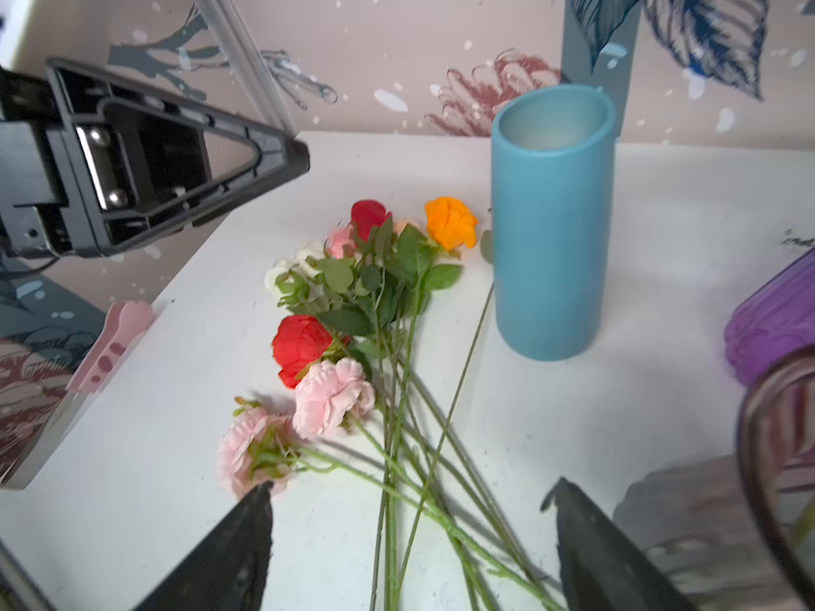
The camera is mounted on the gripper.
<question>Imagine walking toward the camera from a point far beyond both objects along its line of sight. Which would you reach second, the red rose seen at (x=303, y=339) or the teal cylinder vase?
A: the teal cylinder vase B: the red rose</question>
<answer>A: the teal cylinder vase</answer>
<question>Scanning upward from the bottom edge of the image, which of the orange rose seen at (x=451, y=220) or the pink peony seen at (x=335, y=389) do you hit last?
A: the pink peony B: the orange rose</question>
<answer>B: the orange rose</answer>
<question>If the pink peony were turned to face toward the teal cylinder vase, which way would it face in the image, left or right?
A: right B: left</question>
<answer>A: right</answer>
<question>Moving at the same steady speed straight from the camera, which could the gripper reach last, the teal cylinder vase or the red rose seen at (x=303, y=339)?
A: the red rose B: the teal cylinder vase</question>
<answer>A: the red rose</answer>
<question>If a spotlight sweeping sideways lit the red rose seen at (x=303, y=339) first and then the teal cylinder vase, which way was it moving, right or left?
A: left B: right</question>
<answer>B: right</answer>
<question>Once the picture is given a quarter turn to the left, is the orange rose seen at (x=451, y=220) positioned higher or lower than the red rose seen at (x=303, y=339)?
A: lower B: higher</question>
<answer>B: higher</answer>
